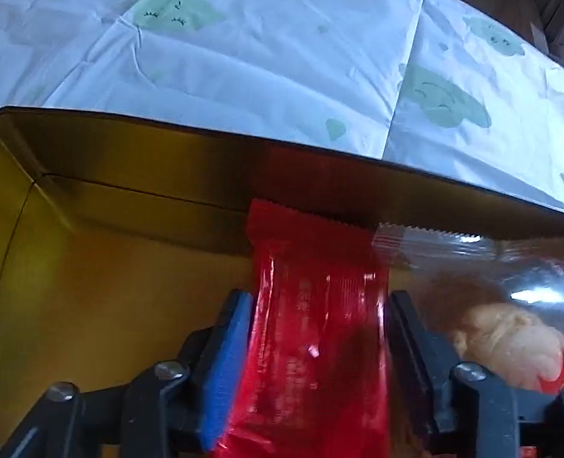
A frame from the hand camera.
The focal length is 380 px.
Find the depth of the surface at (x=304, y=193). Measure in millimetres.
137 millimetres
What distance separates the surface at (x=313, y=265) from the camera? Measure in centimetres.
12.9 centimetres
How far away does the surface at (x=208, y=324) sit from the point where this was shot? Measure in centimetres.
14.3 centimetres
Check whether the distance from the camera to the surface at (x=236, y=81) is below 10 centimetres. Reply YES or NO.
NO
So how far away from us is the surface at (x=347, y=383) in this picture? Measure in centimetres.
11.1 centimetres
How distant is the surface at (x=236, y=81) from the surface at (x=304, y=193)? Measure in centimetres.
9.0 centimetres
